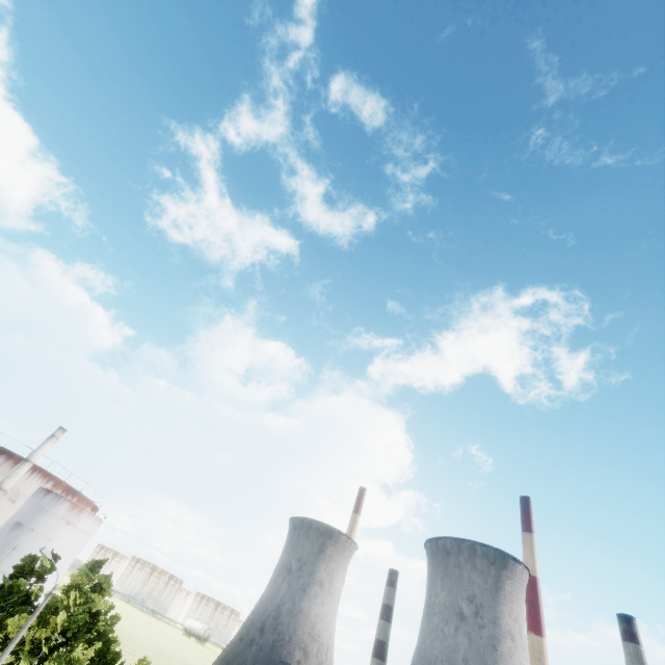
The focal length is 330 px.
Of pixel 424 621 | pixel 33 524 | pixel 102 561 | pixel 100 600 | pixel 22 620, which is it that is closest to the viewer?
pixel 22 620

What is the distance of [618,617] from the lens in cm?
6575

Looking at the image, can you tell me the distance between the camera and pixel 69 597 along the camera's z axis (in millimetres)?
25297

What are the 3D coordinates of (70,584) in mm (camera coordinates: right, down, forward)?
(-20109, 19312, 25484)

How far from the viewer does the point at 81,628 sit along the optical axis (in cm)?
2497

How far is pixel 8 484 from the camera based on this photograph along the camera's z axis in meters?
53.3

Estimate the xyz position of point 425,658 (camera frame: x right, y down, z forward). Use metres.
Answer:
(19.12, 66.99, 68.38)

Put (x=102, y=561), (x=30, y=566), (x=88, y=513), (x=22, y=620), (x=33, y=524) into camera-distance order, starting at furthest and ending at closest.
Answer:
(x=88, y=513)
(x=33, y=524)
(x=30, y=566)
(x=102, y=561)
(x=22, y=620)

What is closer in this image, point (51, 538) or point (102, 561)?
point (102, 561)

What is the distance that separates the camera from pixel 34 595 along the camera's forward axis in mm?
31844

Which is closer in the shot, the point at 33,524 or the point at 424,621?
the point at 33,524

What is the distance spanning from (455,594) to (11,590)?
78956 millimetres

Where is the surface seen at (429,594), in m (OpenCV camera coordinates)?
(22.95, 61.99, 78.56)

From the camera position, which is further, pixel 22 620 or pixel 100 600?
pixel 100 600

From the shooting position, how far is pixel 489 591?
72.5 m

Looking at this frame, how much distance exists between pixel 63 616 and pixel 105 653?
16.3 feet

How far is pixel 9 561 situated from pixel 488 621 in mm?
87662

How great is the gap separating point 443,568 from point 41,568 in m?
79.0

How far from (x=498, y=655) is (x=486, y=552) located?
17.4 metres

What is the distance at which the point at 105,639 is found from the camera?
29156 millimetres

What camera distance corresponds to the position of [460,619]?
6981 cm

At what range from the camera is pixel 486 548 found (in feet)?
254

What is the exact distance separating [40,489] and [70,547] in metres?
11.6
